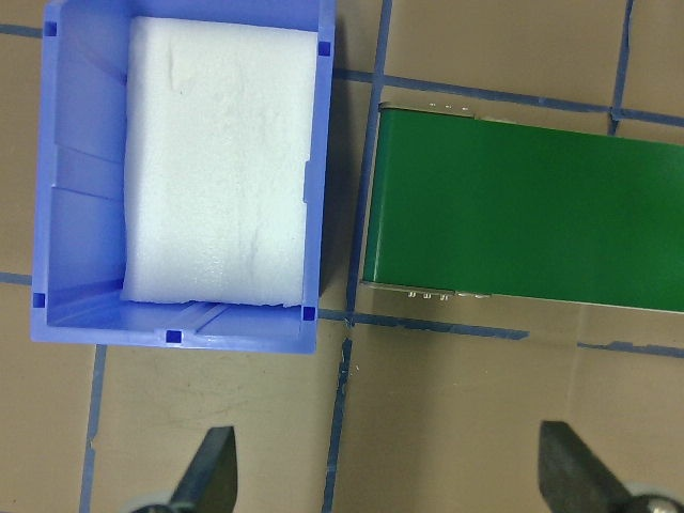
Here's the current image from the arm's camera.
<question>How do I reposition the tool tip sideways and up or down so it's aimed at the blue plastic bin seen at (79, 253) (centimetres)? No need to be exact. Use signs: + is left and up.</question>
<answer>22, 3</answer>
<question>what is distance of the blue plastic bin to the camera
[centimetres] No need to be exact.</question>
<answer>39</answer>
